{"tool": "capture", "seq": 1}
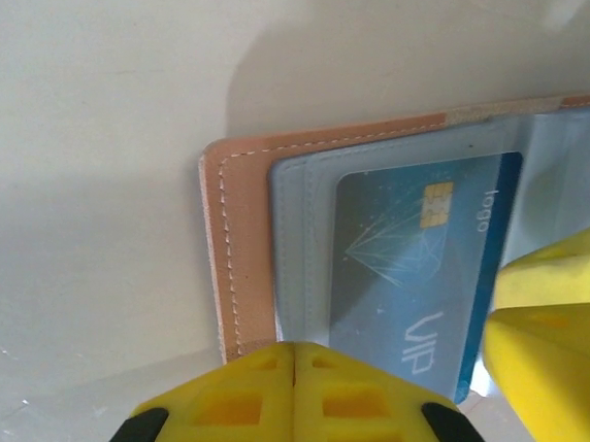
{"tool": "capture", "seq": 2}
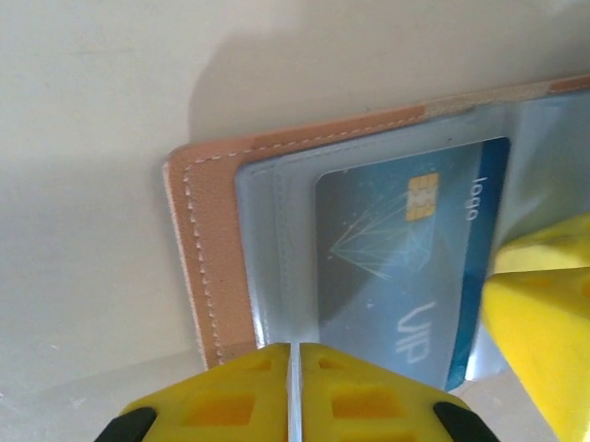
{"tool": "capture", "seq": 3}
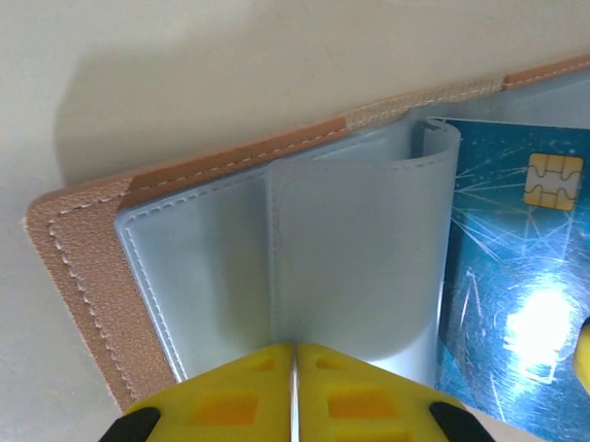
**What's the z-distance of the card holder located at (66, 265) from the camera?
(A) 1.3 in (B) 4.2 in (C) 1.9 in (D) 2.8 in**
(D) 2.8 in

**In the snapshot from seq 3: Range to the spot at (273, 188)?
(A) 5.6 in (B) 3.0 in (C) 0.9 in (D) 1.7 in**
(B) 3.0 in

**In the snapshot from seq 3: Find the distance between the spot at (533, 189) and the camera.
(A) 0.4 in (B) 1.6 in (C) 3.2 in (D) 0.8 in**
(C) 3.2 in

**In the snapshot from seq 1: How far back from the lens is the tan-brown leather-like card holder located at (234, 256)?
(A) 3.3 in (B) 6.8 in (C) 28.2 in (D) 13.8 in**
(A) 3.3 in

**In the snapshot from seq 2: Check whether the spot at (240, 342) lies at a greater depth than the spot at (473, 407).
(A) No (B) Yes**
(A) No

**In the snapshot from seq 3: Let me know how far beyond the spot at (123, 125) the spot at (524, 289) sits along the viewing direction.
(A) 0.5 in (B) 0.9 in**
(B) 0.9 in

